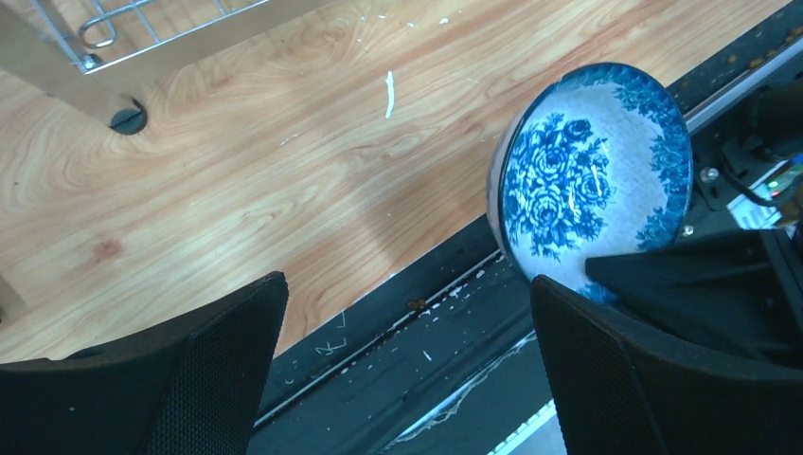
> Distance, please: fingertips to the blue floral bowl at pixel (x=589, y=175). In centimetres, please. Just the number.
15.0
